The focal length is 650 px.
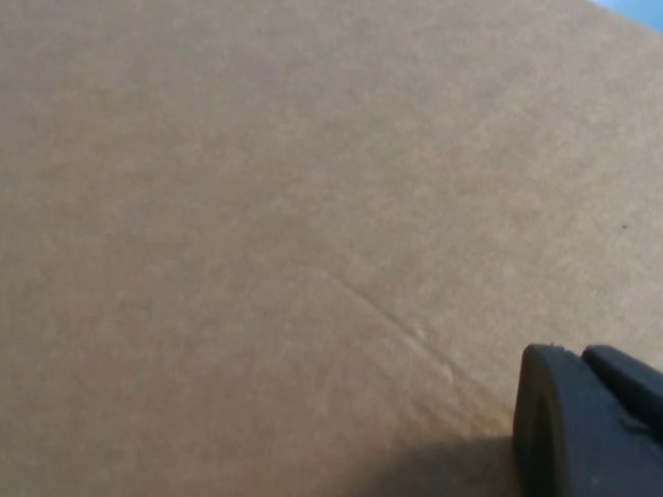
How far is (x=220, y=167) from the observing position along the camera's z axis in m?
0.145

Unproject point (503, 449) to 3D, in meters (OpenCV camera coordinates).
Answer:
(0.029, 0.034, 0.110)

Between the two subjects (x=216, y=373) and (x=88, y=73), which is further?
(x=88, y=73)

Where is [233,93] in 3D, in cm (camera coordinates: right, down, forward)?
(-2.4, -3.8, 16.0)

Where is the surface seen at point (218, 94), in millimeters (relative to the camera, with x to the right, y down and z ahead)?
(-28, -38, 160)

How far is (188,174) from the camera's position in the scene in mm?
143

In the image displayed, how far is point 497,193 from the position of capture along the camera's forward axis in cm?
14.4

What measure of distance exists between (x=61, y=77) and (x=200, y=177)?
0.162ft

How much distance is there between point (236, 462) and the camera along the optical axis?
0.348 feet

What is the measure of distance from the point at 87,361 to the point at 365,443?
51mm

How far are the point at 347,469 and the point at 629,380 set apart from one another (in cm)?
4.7

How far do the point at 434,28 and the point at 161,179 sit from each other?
0.294ft

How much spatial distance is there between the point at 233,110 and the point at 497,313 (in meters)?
0.079

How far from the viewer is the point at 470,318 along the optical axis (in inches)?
4.89

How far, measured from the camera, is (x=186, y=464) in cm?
10.5

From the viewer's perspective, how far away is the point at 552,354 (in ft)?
0.367

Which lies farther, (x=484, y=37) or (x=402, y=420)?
(x=484, y=37)

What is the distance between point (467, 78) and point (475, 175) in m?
0.035

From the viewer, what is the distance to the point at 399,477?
0.106 meters

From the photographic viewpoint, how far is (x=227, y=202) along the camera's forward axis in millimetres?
139

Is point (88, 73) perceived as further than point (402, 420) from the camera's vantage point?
Yes
